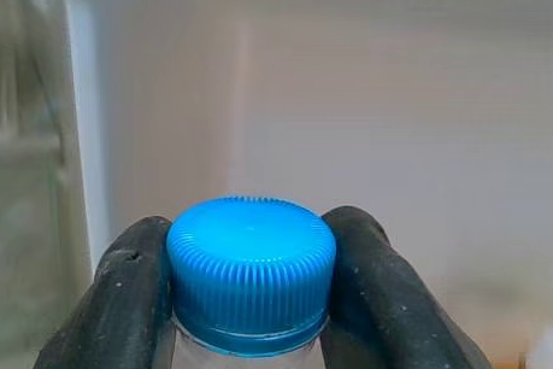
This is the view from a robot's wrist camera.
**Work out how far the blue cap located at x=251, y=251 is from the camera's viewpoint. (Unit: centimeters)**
It's 7.9cm away.

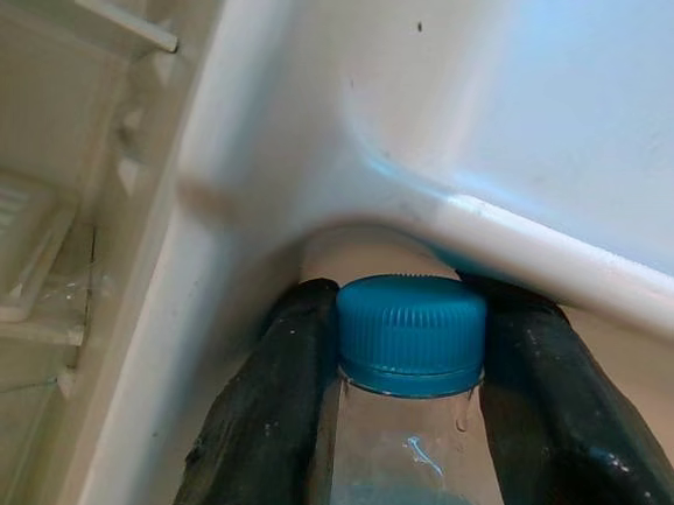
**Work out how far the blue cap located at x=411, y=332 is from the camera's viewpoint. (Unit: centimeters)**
It's 7.8cm away.

